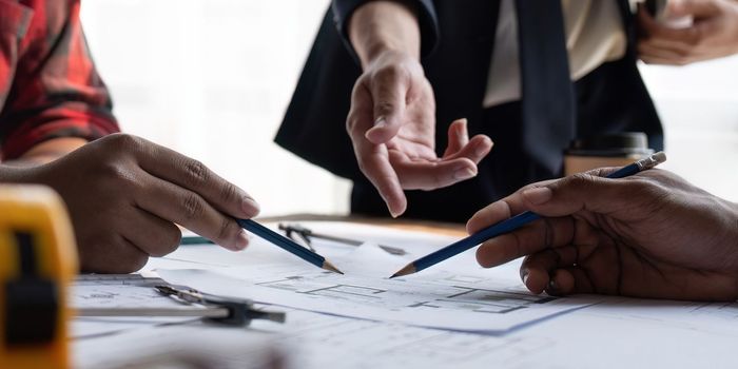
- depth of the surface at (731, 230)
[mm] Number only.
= 858
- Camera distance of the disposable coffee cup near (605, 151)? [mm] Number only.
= 1182
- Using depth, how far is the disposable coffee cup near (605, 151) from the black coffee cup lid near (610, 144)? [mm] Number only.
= 8
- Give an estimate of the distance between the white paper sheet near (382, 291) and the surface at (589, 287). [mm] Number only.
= 153
